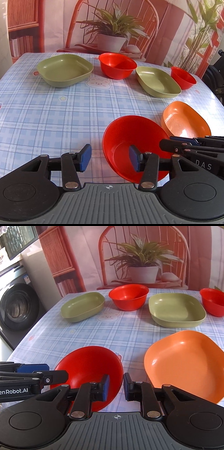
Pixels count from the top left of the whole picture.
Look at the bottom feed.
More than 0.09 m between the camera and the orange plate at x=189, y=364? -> Yes.
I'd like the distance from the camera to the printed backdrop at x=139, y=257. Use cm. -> 49 cm.
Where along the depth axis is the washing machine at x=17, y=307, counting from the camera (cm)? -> 108 cm.
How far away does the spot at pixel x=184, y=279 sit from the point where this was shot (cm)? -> 51 cm.
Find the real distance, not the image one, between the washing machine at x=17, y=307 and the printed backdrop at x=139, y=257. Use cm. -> 127 cm.
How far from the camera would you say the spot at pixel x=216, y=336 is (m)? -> 0.23 m.
